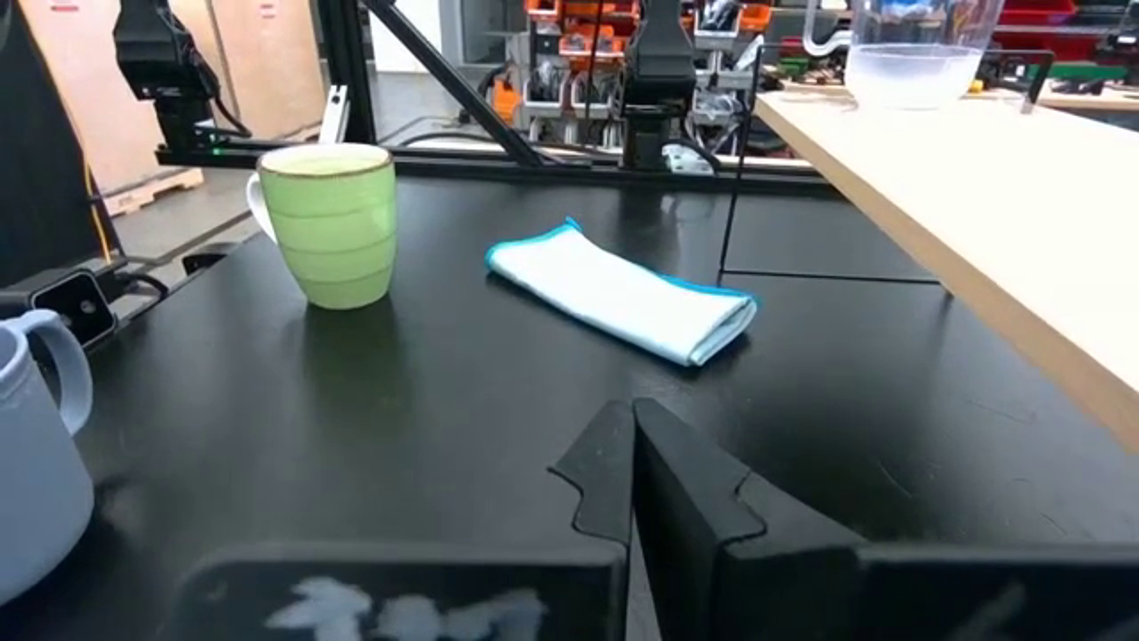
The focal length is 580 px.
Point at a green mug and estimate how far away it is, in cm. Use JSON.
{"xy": [323, 186], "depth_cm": 37.7}
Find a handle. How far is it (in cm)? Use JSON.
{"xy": [41, 321], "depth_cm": 24.9}
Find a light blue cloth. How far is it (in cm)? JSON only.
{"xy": [673, 317], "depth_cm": 41.9}
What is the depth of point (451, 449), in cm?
31.3
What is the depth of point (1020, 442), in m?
0.32
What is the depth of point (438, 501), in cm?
28.1
